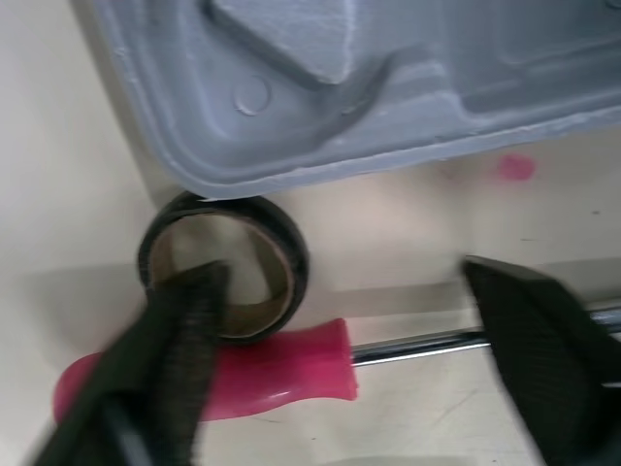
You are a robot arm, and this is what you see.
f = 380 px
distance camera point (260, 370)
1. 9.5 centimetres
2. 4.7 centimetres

1. 9.5 centimetres

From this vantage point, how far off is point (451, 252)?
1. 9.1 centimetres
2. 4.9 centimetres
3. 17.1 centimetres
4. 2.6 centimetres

1. 9.1 centimetres

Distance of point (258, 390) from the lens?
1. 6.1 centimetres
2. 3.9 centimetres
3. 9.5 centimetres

3. 9.5 centimetres

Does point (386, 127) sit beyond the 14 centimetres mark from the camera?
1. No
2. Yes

1. No

